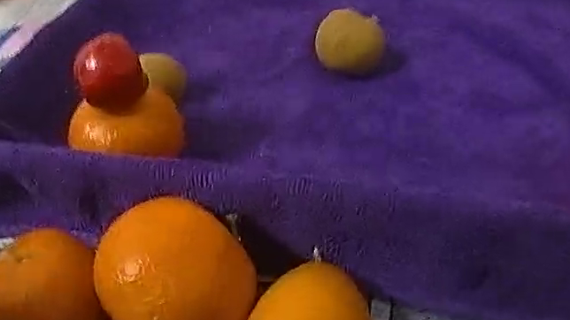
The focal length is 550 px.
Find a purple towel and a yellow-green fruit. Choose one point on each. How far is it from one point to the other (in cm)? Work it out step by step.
Purple towel: at (482, 30), depth ≈ 23.8 cm
Yellow-green fruit: at (350, 42), depth ≈ 20.7 cm
Offset across the image ≈ 6.7 cm
Depth offset = 23.8 − 20.7 = 3.1 cm
Distance = √(offset across the image² + depth offset²) = √(6.7² + 3.1²) = 7.4 cm
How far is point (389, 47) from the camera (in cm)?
23.4
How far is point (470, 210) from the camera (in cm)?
12.3
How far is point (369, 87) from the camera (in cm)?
21.3
